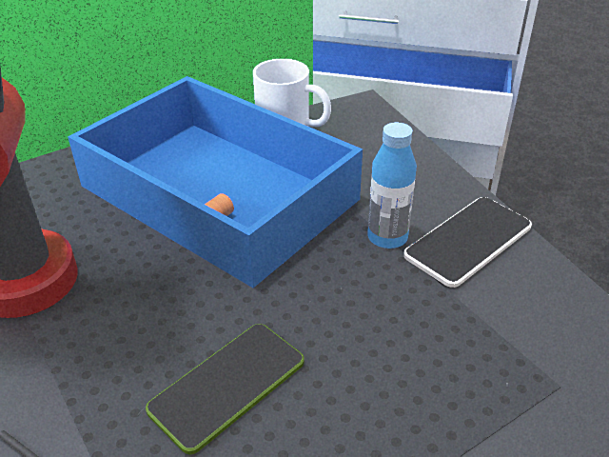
How far off is the phone at pixel (467, 241) from whoever took this picture? Use a full sentence.
=> The phone at pixel (467, 241) is at a depth of 30.1 inches.
Pick the farther one: the mug at pixel (287, 93) or the bottle at pixel (392, 188). Use a full sentence.
=> Given the mug at pixel (287, 93) and the bottle at pixel (392, 188), the farther one from the lens is the mug.
Give the depth of pixel (154, 142) relative to the camera. Use a full sentence.
=> The camera depth at pixel (154, 142) is 36.5 inches.
checking depth order, pixel (597, 290) or pixel (275, 376) nearer the camera? Use a full sentence.
=> When pixel (597, 290) and pixel (275, 376) are compared by distance to the camera, the closer is pixel (275, 376).
the depth at pixel (9, 118)? Use a full sentence.
=> Seen from the camera, pixel (9, 118) lies at a depth of 23.8 inches.
